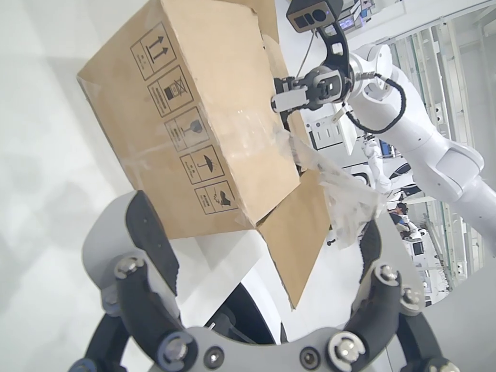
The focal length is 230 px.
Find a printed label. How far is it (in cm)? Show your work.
Location: (154, 53)
Edges: (145, 34), (161, 68)
Span in pixels = √((161 - 145)² + (68 - 34)²) = 38 px
True span ≈ 3.4 cm
Depth = focal length × true span / span in pixels = 230 × 3.4 / 38 = 20.6 cm
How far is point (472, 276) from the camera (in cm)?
43.7
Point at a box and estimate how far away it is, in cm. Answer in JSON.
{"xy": [179, 89], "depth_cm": 21.5}
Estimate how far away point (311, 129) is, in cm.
179.1
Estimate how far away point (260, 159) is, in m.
0.270
